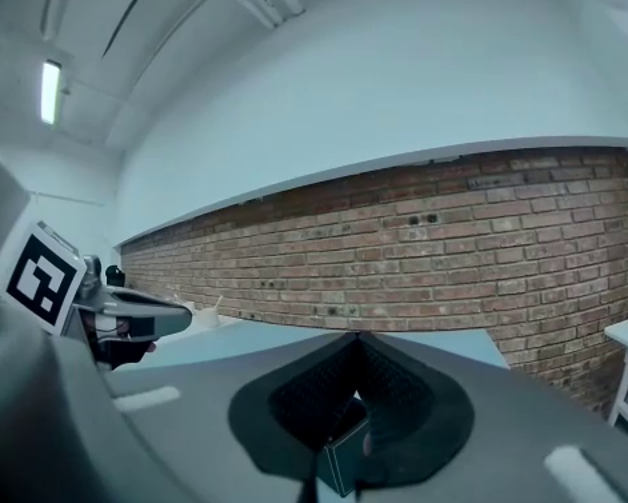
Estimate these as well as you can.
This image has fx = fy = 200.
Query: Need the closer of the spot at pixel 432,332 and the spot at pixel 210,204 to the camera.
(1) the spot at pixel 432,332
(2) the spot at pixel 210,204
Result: (1)
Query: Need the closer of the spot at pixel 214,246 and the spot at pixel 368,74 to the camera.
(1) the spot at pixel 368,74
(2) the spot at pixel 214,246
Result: (1)
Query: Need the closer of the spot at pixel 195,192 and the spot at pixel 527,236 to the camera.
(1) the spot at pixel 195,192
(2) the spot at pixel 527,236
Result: (2)
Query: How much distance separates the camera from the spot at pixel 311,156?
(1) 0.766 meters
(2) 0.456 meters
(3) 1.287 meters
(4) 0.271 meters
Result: (1)
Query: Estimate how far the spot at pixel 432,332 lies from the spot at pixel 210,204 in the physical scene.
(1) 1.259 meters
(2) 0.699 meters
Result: (1)
